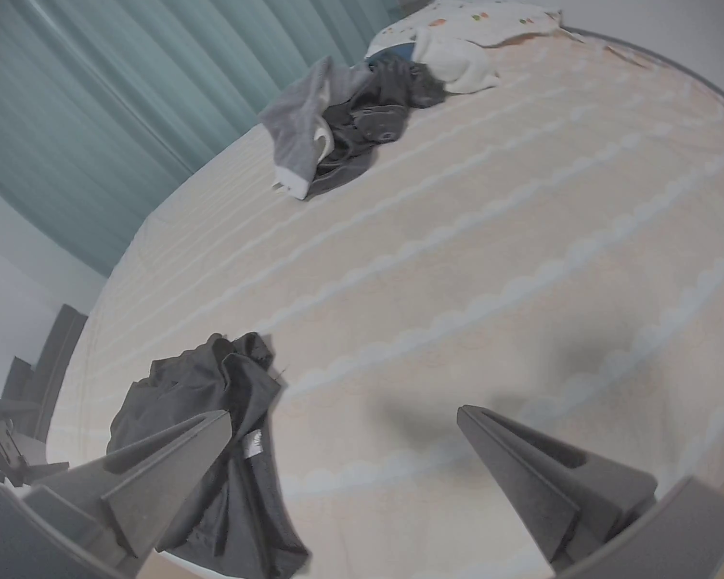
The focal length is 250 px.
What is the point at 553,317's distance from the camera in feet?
0.465

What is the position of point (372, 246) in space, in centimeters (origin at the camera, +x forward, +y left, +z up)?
(24.2, -1.1, 4.2)

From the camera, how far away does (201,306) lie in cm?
32.2

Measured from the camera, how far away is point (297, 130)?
343mm

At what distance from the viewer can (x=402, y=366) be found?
168 mm

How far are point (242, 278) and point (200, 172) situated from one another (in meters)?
1.154

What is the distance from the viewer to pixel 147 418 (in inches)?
8.17

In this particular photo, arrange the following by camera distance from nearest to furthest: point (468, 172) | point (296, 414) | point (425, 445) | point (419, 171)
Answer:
point (425, 445) < point (296, 414) < point (468, 172) < point (419, 171)

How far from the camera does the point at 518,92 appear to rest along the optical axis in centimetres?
29.0

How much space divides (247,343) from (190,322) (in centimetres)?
17.0

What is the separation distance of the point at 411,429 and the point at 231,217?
1.580 ft

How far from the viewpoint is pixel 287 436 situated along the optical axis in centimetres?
17.1

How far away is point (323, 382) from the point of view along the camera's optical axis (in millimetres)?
185

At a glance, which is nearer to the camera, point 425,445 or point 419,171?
point 425,445

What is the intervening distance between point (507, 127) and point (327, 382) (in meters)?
0.351

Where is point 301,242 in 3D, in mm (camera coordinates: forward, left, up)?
(296, 73, 58)

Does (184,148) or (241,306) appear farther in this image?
(184,148)

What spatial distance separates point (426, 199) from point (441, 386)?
0.598ft

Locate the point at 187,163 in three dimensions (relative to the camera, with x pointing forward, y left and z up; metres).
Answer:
(1.309, 1.136, 0.842)

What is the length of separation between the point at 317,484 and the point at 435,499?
7.8 centimetres

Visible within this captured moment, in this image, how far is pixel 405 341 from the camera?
178mm

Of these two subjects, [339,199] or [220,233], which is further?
[220,233]

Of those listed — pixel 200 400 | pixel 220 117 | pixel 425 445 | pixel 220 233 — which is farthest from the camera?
pixel 220 117
